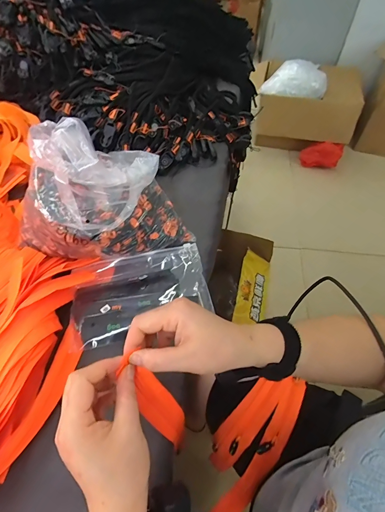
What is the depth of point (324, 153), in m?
1.688
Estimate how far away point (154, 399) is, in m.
0.315
